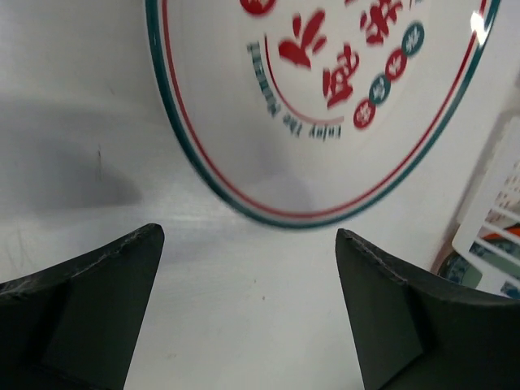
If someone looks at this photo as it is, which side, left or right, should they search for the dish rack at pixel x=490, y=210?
right
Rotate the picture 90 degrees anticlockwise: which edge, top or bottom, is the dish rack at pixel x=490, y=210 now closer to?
top
